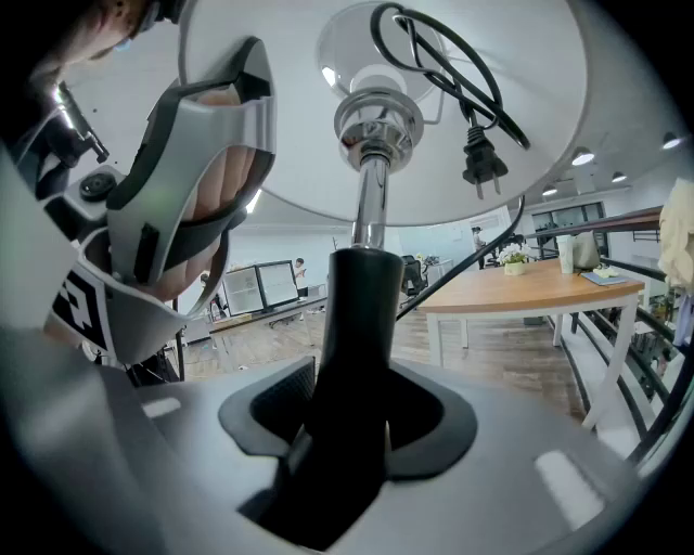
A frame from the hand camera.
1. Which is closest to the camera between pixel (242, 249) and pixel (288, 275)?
pixel (288, 275)
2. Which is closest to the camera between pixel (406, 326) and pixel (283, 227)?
pixel (406, 326)
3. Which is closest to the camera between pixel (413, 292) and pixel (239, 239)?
pixel (413, 292)
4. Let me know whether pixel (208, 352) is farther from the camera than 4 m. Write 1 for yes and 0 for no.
0
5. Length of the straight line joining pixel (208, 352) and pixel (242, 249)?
2.68 m
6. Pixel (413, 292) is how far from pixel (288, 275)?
2.24 m
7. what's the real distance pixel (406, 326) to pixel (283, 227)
4.06 m
